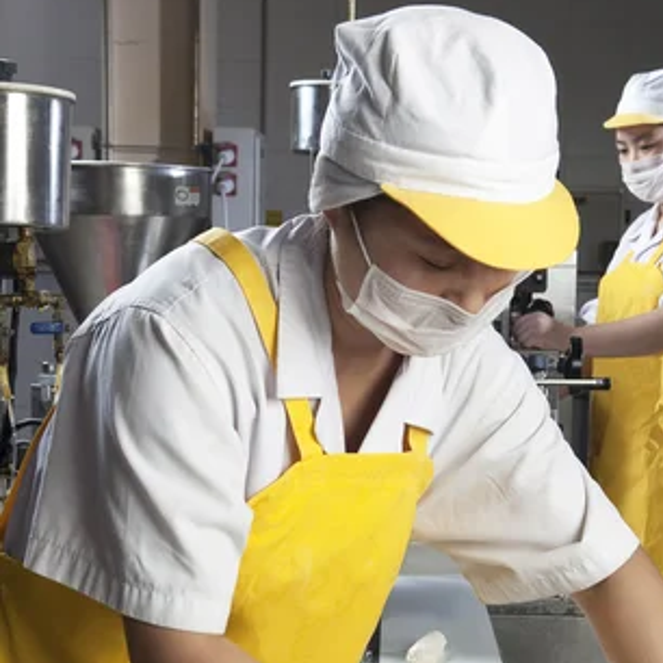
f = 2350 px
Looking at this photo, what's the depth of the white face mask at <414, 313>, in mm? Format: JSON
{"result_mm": 1930}
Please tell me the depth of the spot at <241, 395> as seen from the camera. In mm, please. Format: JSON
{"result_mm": 1975}
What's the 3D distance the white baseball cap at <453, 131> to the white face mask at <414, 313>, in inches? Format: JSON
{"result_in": 6.6}
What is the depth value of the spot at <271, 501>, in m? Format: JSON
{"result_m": 2.012}
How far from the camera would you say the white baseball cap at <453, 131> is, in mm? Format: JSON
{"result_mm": 1836}
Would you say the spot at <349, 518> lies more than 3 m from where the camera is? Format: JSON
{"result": false}
